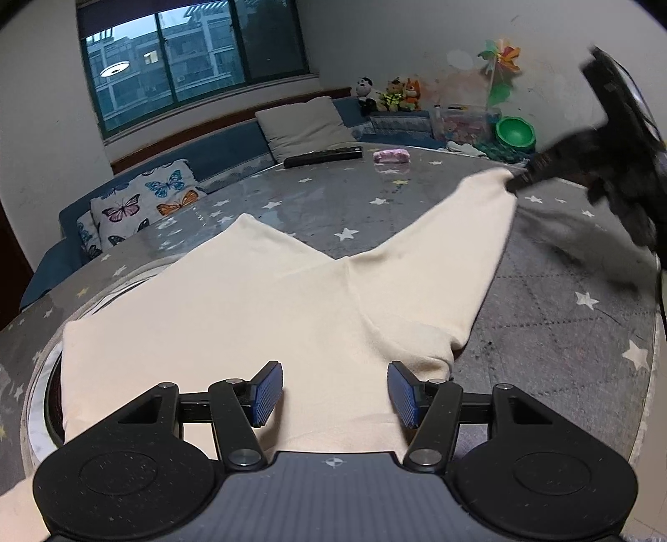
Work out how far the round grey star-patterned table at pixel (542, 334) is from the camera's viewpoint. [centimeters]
Roughly 17.2 cm from the viewpoint.
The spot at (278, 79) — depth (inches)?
94.3 in.
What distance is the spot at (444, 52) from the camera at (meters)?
The camera is 1.521 m from the spot at (444, 52).
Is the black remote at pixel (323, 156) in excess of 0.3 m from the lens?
Yep
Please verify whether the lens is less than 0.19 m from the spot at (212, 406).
Yep
